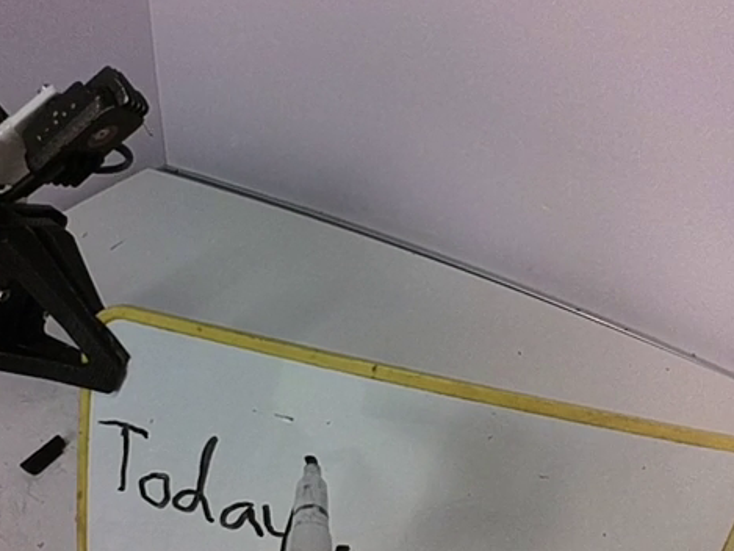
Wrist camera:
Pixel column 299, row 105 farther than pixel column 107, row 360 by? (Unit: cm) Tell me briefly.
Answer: That's about 49.8 centimeters.
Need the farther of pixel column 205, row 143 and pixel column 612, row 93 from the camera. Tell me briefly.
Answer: Pixel column 205, row 143 is more distant.
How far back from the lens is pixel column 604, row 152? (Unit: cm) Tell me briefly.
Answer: Close to 52.1 centimeters.
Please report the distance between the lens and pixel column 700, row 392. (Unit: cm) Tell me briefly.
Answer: 48.3 centimeters, roughly.
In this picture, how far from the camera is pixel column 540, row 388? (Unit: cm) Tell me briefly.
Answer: Estimated at 47.8 centimeters.
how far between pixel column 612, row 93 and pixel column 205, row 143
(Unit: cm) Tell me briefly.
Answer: Approximately 61.4 centimeters.
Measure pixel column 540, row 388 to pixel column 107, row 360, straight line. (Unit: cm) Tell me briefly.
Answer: Roughly 39.1 centimeters in a straight line.
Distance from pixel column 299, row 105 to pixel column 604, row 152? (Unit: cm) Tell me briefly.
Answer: Around 39.4 centimeters, point to point.
